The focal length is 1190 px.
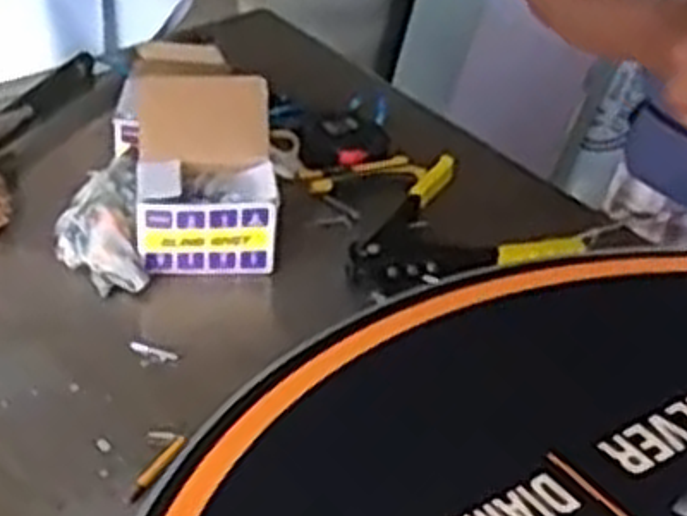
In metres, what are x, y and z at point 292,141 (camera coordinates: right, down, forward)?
(-0.059, -0.129, 1.359)

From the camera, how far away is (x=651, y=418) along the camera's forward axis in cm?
80.3

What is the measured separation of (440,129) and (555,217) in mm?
166

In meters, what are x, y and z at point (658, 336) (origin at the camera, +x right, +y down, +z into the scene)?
(0.221, 0.057, 0.871)

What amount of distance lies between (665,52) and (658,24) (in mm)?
40

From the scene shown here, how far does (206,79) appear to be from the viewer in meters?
1.195

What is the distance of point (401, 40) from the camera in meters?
2.776

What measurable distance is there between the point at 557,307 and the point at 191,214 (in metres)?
0.387

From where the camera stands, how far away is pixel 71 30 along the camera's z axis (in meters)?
1.564

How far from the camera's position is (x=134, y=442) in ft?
3.182

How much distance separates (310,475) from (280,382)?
2.85 inches

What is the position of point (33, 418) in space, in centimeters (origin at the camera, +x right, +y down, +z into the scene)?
(-26.1, 13.4, 97.7)

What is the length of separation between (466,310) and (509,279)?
0.160ft

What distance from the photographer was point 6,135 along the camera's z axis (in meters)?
1.331

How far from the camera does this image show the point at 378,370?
0.824 metres

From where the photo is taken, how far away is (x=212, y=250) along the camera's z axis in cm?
114.3

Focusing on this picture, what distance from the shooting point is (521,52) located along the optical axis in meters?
2.439

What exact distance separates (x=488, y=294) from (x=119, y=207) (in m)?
0.432
